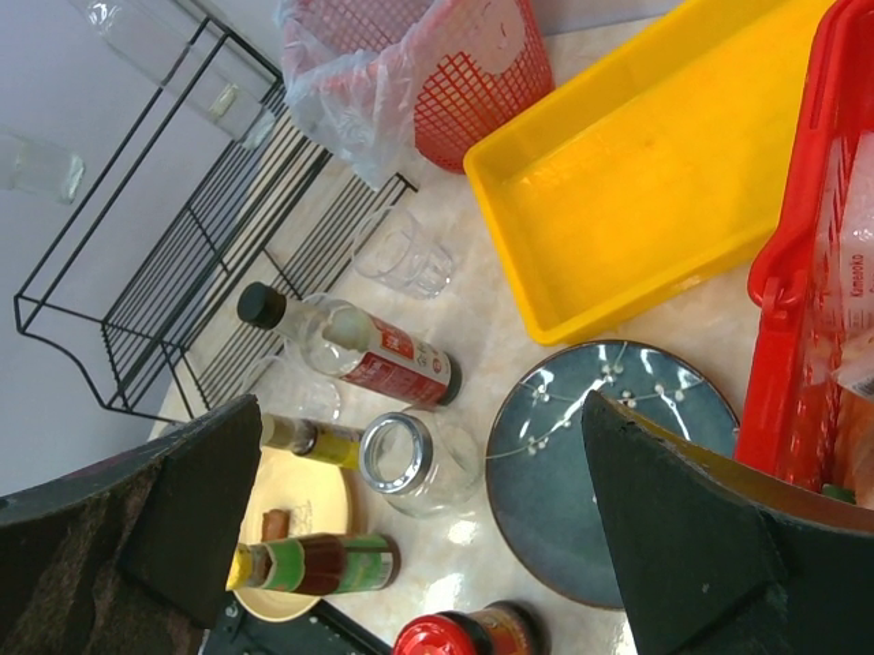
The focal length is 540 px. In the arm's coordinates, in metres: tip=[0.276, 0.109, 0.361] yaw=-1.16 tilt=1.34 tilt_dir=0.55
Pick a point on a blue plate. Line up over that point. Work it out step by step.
Blue plate: at (541, 494)
Spot straight below the gripper: (663, 514)
Error right in the image ≈ -0.097 m
Error up in the image ≈ 0.021 m
Image right, in the arm's axes = (cos(yaw), sin(yaw)) = (cos(-1.16), sin(-1.16)) = (0.399, -0.917)
Image up, in the arm's axes = (-sin(yaw), cos(yaw)) = (0.917, 0.399)
Move = error right · image right + error up · image up = -0.097 · (0.399, -0.917) + 0.021 · (0.917, 0.399) = (-0.019, 0.097) m
Goal = tip + move = (0.276, 0.109) + (-0.019, 0.097) = (0.257, 0.206) m
Length of the move = √((-0.019)² + 0.097²) = 0.099 m
Already lined up (within 0.02 m)? 0.099 ≥ 0.02, so no
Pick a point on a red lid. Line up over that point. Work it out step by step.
Red lid: at (432, 635)
Spot straight below the gripper: (663, 514)
Error right in the image ≈ -0.133 m
Error up in the image ≈ -0.080 m
Image right, in the arm's axes = (cos(yaw), sin(yaw)) = (cos(-1.16), sin(-1.16)) = (0.399, -0.917)
Image up, in the arm's axes = (-sin(yaw), cos(yaw)) = (0.917, 0.399)
Move = error right · image right + error up · image up = -0.133 · (0.399, -0.917) + (-0.080) · (0.917, 0.399) = (-0.126, 0.090) m
Goal = tip + move = (0.276, 0.109) + (-0.126, 0.090) = (0.150, 0.199) m
Length of the move = √((-0.126)² + 0.090²) = 0.155 m
Already lined up (within 0.02 m)? 0.155 ≥ 0.02, so no
